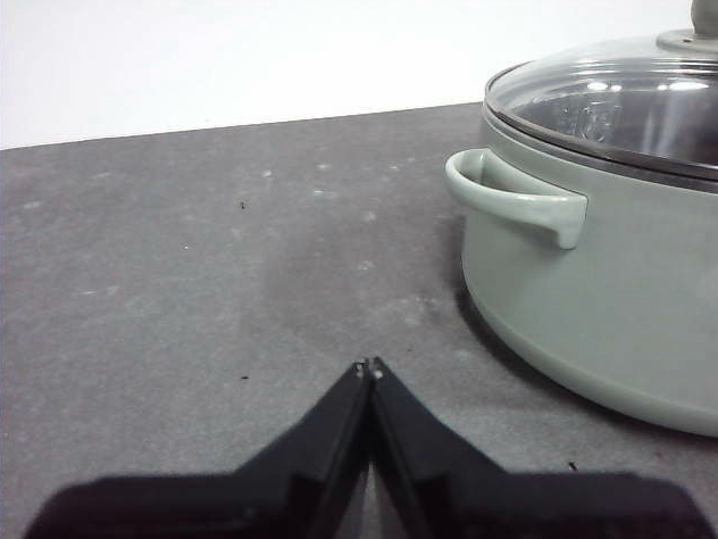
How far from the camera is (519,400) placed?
0.916ft

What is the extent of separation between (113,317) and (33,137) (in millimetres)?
475

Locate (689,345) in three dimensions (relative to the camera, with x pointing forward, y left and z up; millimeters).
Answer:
(210, -135, -31)

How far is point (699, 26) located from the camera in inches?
9.79

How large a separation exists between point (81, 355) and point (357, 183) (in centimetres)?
31.7

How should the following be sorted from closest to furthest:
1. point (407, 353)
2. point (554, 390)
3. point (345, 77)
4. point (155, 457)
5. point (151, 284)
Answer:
point (155, 457) → point (554, 390) → point (407, 353) → point (151, 284) → point (345, 77)

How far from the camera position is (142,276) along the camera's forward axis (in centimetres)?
40.4

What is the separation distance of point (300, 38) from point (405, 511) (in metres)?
0.74

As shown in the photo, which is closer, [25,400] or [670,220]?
[670,220]

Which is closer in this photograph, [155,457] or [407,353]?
[155,457]

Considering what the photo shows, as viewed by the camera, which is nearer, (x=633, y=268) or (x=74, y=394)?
(x=633, y=268)

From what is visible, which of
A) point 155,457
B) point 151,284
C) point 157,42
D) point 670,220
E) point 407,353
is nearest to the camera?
point 670,220

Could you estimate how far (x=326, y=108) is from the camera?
77.8 cm

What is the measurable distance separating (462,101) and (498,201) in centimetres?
65.0

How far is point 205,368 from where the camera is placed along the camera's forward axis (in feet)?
1.03

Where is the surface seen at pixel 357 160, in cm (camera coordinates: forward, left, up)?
(60.8, 0.2, 12.8)

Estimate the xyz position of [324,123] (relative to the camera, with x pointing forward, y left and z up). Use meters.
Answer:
(0.742, 0.050, 0.210)

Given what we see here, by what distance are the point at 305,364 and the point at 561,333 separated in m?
0.15

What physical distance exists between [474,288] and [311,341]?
0.354 feet

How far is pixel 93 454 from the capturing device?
0.26 m

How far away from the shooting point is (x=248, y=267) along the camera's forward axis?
1.351 ft

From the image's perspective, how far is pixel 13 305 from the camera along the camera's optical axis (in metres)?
0.38

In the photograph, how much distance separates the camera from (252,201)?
0.52 meters
